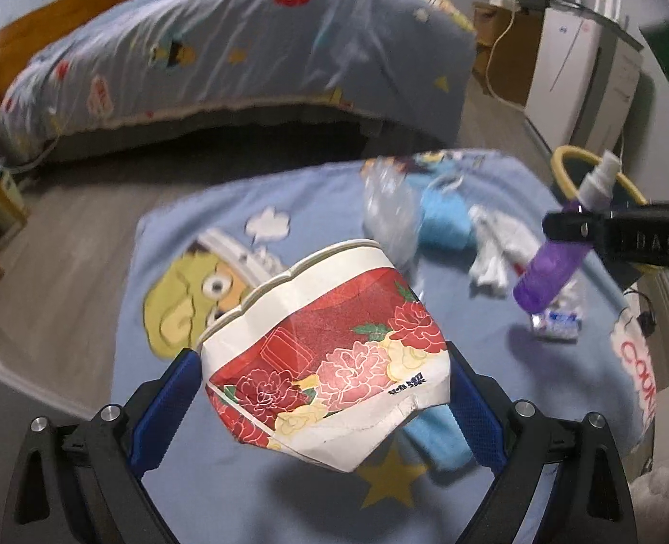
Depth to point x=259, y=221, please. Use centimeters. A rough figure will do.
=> Somewhere near 29 cm.
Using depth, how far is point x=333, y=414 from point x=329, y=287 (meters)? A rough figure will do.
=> ~0.05 m
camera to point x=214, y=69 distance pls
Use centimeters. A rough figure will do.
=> That's 50 cm.
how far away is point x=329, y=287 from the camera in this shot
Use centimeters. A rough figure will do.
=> 12 cm or so.
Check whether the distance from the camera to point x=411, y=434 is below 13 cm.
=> No
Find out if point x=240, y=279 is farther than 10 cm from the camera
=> Yes
